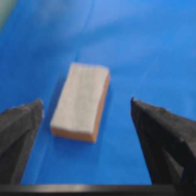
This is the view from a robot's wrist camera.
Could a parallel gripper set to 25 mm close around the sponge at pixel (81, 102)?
nope
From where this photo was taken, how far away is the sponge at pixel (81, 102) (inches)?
13.2
